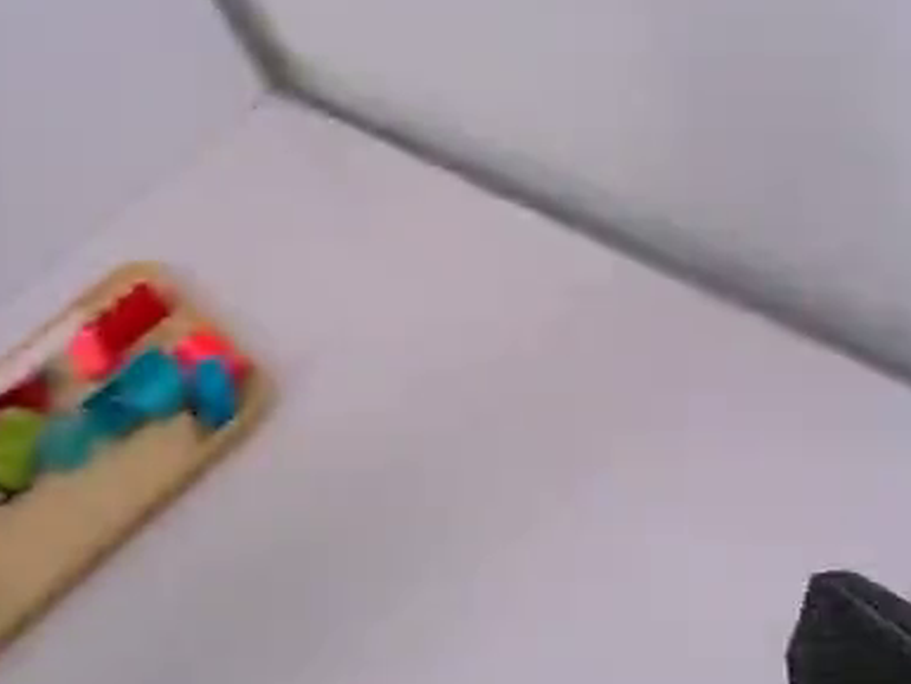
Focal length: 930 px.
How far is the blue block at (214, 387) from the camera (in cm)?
55.3
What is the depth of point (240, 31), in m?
0.866
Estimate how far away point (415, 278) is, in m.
0.584
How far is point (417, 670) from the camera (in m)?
0.385
